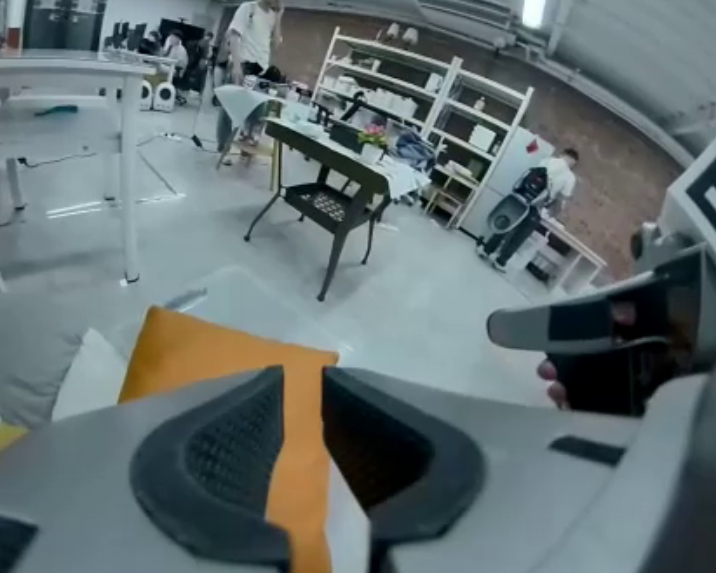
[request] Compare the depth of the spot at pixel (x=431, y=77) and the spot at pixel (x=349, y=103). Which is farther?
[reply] The spot at pixel (x=349, y=103)
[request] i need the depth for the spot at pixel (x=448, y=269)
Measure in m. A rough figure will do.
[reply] 2.3 m
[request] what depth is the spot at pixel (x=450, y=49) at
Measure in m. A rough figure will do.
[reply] 3.0 m
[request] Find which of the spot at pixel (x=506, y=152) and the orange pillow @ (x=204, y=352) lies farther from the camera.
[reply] The spot at pixel (x=506, y=152)
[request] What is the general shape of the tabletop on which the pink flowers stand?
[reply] Rectangular
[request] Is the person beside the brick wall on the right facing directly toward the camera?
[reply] No, that person is turned toward the table beside the wall.
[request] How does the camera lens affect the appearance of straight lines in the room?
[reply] The wide-angle lens introduces visible distortion, making straight lines appear curved and tilted.
